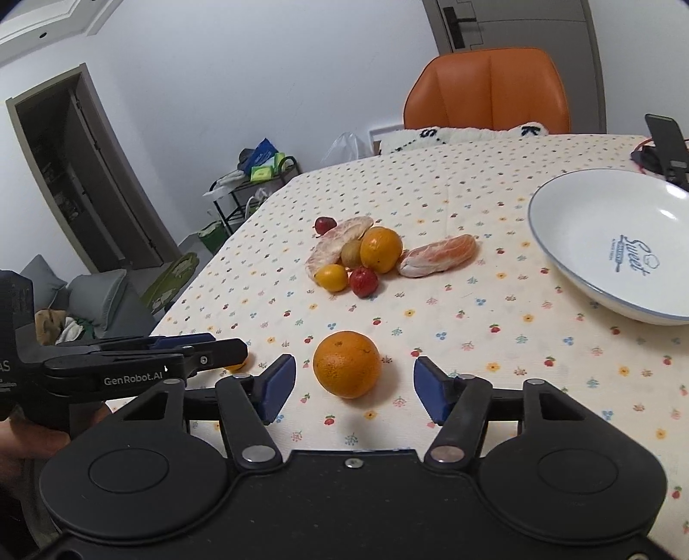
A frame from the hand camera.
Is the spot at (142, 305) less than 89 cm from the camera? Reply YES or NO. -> NO.
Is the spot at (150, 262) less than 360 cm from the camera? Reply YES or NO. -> YES.
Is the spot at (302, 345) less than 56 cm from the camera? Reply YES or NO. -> YES.
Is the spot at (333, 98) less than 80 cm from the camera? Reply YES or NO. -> NO.
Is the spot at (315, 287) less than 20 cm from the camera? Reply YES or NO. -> NO.
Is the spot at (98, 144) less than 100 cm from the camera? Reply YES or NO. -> NO.
